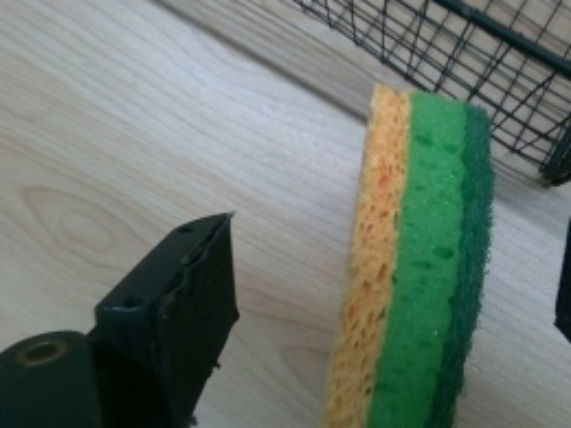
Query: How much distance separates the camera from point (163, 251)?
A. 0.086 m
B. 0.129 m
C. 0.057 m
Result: A
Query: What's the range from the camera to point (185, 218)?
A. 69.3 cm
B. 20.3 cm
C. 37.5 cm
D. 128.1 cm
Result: B
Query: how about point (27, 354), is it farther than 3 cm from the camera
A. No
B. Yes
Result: B
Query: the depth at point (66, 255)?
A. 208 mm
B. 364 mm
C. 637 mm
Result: A
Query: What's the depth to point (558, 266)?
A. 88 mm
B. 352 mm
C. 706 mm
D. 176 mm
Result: D
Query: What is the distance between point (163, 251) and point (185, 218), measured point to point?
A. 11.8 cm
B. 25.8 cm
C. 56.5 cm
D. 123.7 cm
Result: A
